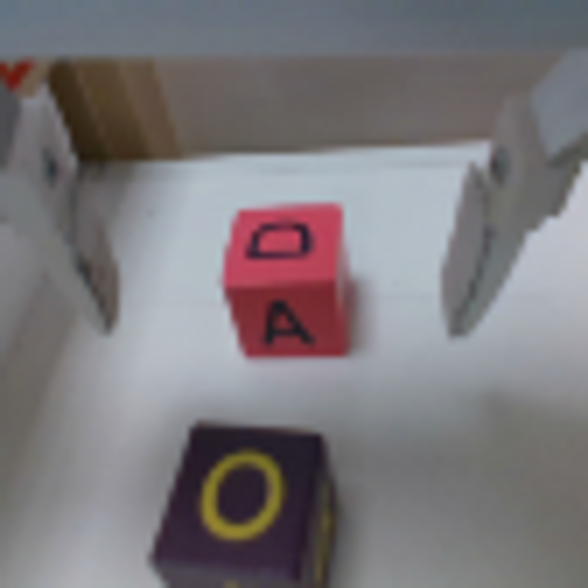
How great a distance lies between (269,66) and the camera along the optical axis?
345mm

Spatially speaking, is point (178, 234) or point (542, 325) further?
point (178, 234)

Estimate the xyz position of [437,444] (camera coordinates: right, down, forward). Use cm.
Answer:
(3.8, 4.2, 20.8)

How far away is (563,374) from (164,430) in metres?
0.12

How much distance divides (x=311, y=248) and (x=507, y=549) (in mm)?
96

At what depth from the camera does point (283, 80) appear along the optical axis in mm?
351

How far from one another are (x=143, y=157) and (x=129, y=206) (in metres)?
0.04

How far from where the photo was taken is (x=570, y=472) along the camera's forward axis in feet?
0.65

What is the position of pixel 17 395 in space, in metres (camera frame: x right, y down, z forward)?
(-0.093, 0.033, 0.242)

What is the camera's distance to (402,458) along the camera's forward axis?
0.21 meters

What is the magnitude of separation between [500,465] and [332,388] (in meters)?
0.05

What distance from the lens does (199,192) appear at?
0.992 feet

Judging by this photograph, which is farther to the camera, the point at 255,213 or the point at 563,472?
the point at 255,213

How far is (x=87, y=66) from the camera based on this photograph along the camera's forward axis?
0.976ft

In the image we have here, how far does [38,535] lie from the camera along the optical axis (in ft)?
0.68

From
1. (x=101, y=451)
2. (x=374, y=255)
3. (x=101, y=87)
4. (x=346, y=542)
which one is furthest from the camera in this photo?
(x=101, y=87)

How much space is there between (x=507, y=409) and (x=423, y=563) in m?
0.05

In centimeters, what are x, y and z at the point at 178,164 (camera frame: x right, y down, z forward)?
(-5.3, -5.6, 31.8)

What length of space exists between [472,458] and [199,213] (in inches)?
5.80

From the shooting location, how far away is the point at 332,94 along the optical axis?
0.36 metres

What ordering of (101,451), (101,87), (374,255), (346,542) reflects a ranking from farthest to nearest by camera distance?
(101,87) → (374,255) → (101,451) → (346,542)

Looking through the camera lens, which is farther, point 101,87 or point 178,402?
point 101,87

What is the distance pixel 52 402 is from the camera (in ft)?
0.78
